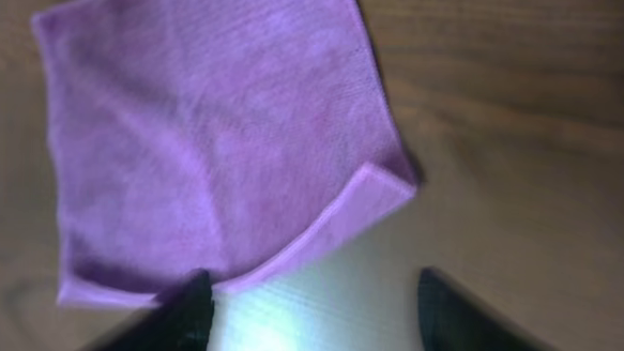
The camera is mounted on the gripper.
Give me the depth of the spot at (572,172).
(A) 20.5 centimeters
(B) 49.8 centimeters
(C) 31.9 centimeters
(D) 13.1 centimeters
(A) 20.5 centimeters
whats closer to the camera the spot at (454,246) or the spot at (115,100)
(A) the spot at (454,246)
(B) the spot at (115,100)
(A) the spot at (454,246)
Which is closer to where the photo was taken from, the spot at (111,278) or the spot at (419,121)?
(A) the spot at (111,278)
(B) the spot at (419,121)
(B) the spot at (419,121)
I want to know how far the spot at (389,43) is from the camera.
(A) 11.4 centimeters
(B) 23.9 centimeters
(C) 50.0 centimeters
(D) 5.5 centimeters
(B) 23.9 centimeters
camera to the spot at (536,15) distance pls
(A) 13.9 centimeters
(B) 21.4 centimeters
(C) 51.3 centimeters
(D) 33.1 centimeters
(B) 21.4 centimeters
